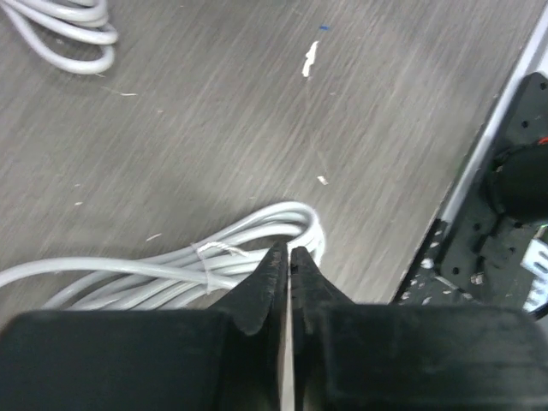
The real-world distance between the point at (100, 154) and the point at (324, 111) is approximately 6.1 inches.
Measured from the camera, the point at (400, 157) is 11.2 inches away.
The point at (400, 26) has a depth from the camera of 11.3 inches.
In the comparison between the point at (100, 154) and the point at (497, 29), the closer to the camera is the point at (100, 154).
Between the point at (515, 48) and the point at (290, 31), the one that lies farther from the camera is the point at (515, 48).
